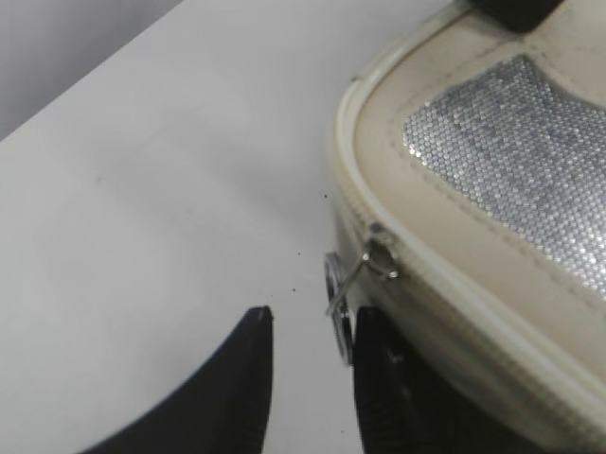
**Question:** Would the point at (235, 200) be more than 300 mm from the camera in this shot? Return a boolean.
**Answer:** false

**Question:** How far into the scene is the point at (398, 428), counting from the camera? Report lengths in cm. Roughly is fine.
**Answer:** 7 cm.

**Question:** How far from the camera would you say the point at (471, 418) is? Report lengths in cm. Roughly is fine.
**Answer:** I'd estimate 7 cm.

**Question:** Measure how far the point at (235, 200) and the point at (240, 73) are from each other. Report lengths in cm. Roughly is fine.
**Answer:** It comes to 9 cm.

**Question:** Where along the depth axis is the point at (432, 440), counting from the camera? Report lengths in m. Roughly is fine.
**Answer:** 0.07 m.

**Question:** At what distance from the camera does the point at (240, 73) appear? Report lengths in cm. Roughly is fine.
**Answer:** Depth: 28 cm.

